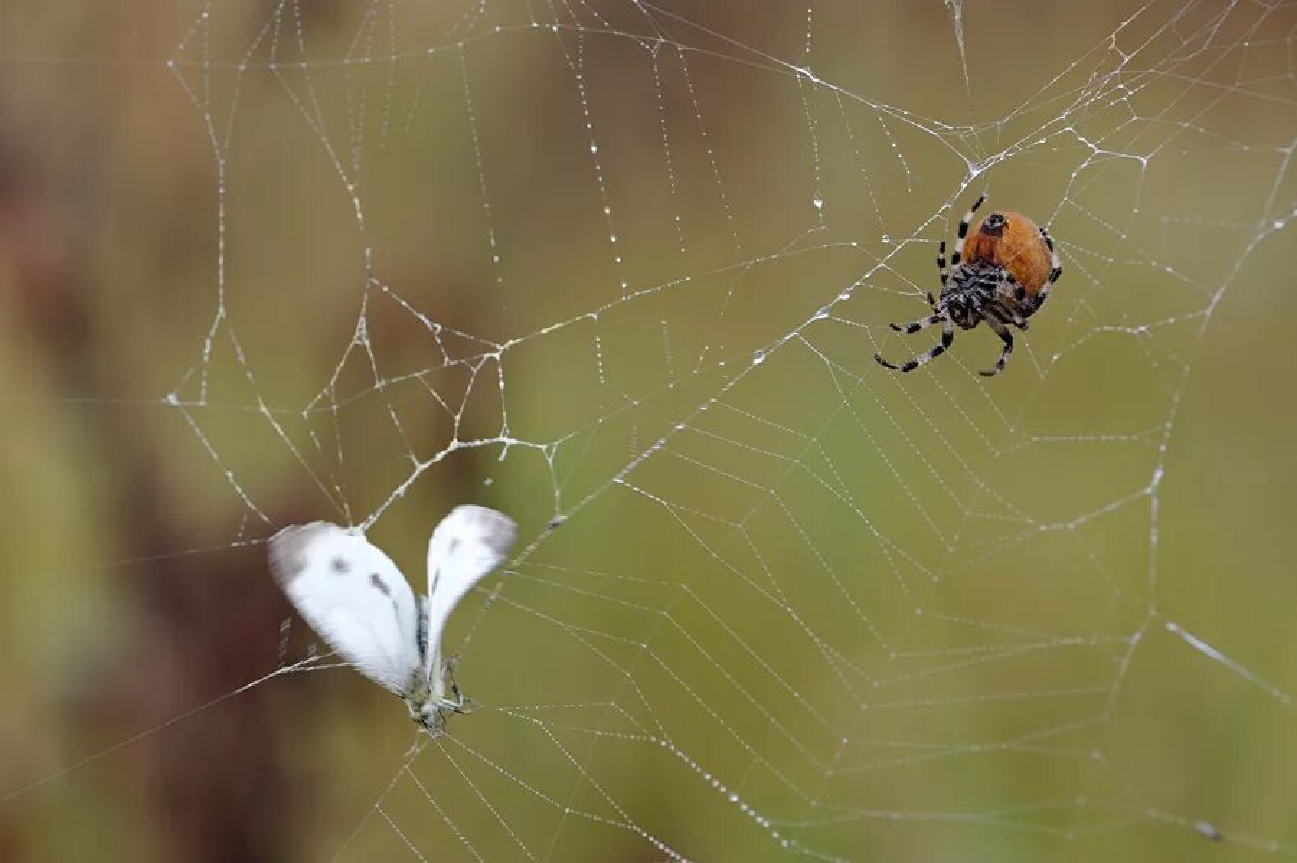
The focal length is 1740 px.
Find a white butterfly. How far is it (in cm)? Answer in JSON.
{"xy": [388, 601], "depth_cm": 19.1}
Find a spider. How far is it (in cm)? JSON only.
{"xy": [989, 283], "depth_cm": 22.8}
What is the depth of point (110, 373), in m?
0.225
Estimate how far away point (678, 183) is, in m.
0.230
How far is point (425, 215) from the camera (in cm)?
23.0
